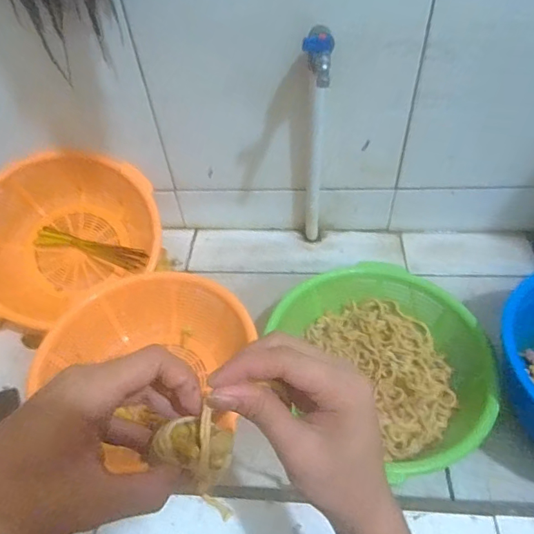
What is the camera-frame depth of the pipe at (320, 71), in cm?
67.9
